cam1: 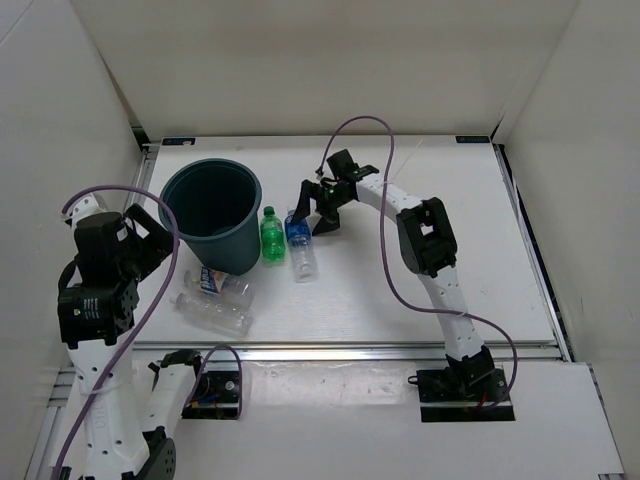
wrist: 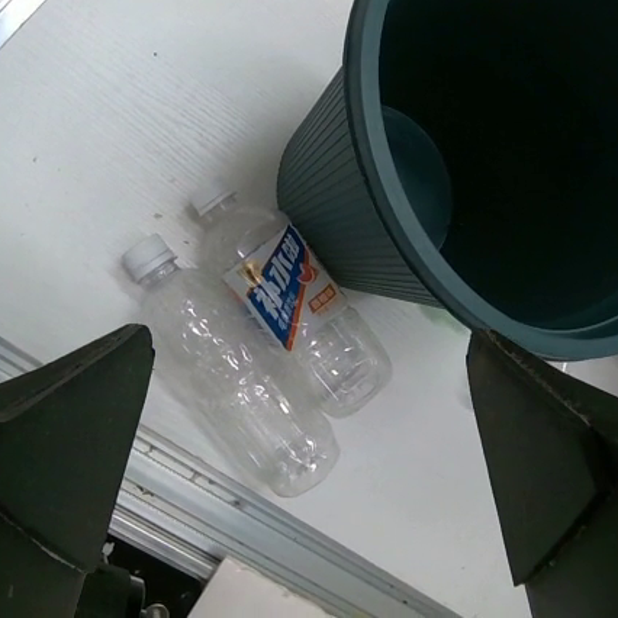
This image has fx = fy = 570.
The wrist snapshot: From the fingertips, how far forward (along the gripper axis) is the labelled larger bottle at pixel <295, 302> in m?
0.156 metres.
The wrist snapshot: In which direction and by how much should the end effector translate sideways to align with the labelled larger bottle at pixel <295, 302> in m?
0.018 metres to the left.
